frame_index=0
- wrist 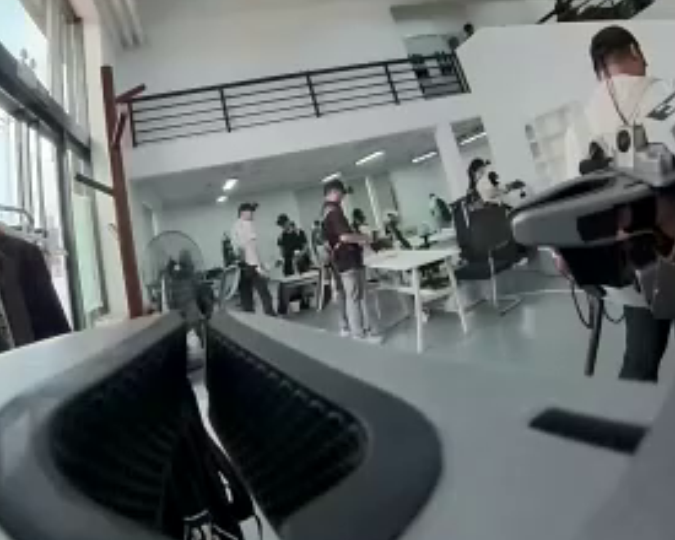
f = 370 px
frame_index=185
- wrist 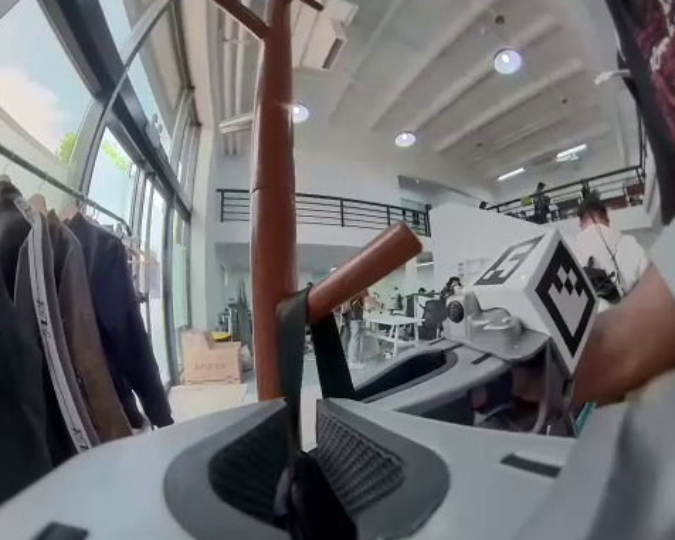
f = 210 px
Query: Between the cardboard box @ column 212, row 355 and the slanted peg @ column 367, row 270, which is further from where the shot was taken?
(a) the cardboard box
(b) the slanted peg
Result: (a) the cardboard box
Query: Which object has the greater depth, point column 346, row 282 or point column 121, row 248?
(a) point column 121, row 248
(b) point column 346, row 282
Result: (a) point column 121, row 248
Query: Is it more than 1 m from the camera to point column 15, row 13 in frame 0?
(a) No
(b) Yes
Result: (b) Yes
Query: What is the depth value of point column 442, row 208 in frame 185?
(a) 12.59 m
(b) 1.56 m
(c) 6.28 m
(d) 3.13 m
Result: (c) 6.28 m
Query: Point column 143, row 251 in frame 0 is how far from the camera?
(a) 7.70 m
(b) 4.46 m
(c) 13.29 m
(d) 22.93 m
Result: (b) 4.46 m
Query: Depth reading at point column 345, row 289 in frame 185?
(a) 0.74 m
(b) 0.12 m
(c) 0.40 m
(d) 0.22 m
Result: (b) 0.12 m
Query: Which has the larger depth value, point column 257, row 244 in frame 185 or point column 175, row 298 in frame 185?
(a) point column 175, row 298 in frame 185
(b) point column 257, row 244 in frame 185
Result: (a) point column 175, row 298 in frame 185
